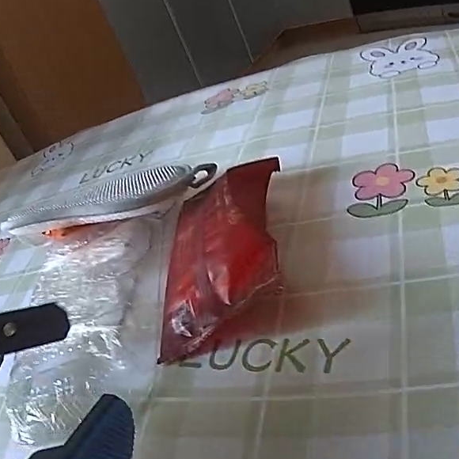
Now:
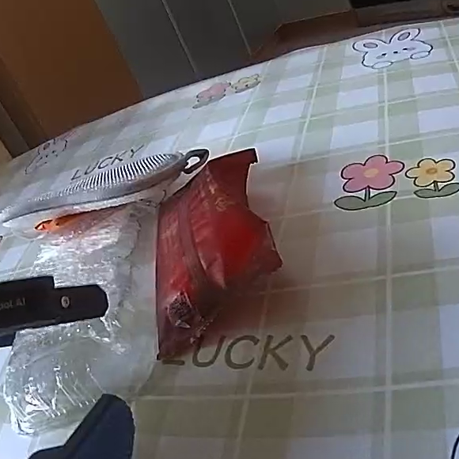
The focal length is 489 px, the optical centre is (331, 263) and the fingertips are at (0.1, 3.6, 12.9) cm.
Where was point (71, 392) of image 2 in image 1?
[70, 408]
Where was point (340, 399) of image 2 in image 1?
[357, 400]
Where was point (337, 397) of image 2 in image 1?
[354, 399]
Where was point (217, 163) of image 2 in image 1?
[230, 170]
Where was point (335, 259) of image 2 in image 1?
[349, 265]
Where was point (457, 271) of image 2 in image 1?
out of view
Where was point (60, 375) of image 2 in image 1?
[60, 389]
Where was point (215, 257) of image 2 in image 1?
[221, 269]
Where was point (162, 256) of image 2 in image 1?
[174, 261]
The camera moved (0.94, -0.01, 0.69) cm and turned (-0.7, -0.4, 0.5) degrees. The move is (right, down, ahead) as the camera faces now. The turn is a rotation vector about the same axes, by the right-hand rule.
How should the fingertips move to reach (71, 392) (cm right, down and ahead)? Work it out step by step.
Same point in image 1: (70, 408)
Lens distortion: too large to triangulate
Estimated depth ≈ 23.5 cm
Right of the camera ≈ -14.3 cm
Down from the camera ≈ 7.1 cm
Offset = (right, down, depth) − fingertips = (-14.3, 7.1, 23.5) − (0.1, 3.6, 12.9) = (-14.4, 3.5, 10.6) cm
Between the fingers? no
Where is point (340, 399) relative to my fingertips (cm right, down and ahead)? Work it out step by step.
Same point in image 1: (357, 400)
Lens distortion: small
With the camera's turn undone = (357, 400) rotated by (0.7, 0.4, -0.5) degrees = (361, 393)
Shift in x = 361 − 340 = 21 px
Pixels from centre = 361 − 331 = 30 px
Depth = (focal length × move right − pixels from centre × move ahead) ÷ shift = (489 × 0.94 − 30 × 0.69) ÷ 21 = (459.66 − 20.7) ÷ 21 = 438.96 ÷ 21 = 20.9 cm
Right of the camera ≈ 0.4 cm
Down from the camera ≈ 6.0 cm
Offset = (right, down, depth) − fingertips = (0.4, 6.0, 20.9) − (0.1, 3.6, 12.9) = (0.3, 2.4, 8.0) cm
Between the fingers? no
